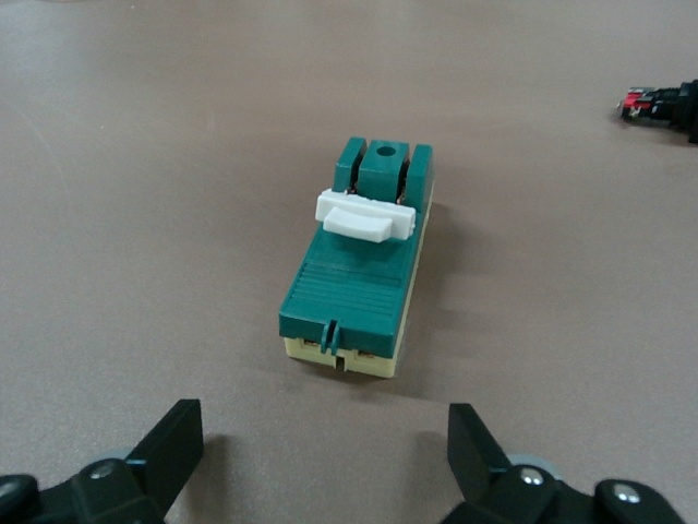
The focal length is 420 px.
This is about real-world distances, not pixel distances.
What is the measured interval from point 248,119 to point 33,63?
0.942 feet

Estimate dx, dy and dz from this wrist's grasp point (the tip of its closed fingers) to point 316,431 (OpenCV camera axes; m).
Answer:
(-0.003, -0.003, -0.012)

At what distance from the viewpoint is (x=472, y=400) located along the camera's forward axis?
0.524ft

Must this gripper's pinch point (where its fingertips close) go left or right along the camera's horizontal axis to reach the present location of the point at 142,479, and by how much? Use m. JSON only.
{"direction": "left", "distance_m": 0.046}

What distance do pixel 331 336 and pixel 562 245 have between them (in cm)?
14.0

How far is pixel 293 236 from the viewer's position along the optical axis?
0.230 m

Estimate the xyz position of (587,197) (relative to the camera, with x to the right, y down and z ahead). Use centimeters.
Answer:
(14.0, -4.1, 25.0)

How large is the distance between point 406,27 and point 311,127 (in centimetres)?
26.1

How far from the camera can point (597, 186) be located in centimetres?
25.8

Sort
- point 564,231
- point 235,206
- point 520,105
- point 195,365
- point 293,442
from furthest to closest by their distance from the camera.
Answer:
1. point 520,105
2. point 235,206
3. point 564,231
4. point 195,365
5. point 293,442

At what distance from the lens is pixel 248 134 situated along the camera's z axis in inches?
12.39

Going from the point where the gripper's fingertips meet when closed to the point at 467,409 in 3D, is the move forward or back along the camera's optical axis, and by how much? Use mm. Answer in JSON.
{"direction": "back", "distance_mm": 23}

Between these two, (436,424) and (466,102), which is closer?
(436,424)

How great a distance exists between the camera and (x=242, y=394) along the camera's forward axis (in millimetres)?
164

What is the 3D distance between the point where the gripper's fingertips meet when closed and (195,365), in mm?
59

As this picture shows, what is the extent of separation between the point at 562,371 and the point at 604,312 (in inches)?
1.64

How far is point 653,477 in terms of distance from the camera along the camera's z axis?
0.139 metres

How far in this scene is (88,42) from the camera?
0.484 meters

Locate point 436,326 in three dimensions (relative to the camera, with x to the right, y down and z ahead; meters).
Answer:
(0.037, 0.026, 0.184)

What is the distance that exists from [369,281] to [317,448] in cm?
6.3

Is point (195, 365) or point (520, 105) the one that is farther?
point (520, 105)

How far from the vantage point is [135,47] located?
0.467m

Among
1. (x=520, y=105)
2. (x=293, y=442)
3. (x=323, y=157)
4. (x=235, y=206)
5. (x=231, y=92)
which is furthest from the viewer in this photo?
(x=231, y=92)

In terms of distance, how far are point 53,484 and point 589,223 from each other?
26.7 centimetres

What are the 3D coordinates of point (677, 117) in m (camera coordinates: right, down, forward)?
(0.230, -0.105, 0.296)

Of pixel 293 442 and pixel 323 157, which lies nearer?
pixel 293 442

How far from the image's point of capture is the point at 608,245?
8.65 inches
